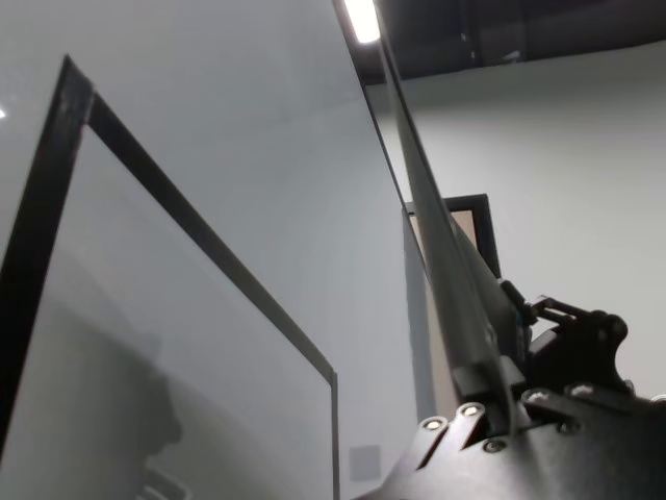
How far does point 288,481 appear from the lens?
340 mm

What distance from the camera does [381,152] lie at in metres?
0.855

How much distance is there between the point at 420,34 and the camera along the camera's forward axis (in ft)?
7.005

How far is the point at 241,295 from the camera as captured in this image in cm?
31.5

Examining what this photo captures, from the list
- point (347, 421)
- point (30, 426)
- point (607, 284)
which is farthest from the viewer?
point (607, 284)

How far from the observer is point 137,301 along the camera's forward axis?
0.225 m

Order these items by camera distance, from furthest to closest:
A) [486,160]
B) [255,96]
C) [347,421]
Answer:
[486,160] → [347,421] → [255,96]

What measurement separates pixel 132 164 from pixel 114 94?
0.084ft

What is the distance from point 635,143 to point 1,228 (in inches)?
83.04

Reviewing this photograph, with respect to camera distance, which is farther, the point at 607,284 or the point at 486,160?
the point at 486,160

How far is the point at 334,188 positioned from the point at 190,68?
0.263m

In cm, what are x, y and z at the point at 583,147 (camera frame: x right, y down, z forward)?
(77.2, -36.4, 200.9)

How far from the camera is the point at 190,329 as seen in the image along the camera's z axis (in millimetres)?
260

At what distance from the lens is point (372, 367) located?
0.585 m

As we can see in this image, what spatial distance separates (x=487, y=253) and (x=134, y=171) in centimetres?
171.7

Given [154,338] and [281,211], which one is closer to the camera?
[154,338]

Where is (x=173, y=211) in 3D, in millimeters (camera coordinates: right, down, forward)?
(-69, -21, 259)

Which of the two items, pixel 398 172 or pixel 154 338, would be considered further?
pixel 398 172

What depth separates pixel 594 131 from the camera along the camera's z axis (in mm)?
2029

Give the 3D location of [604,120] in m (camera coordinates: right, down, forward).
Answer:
(0.852, -0.458, 2.044)

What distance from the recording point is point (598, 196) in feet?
6.302

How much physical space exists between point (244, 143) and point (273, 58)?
0.103 meters

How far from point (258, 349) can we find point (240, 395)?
0.034 m
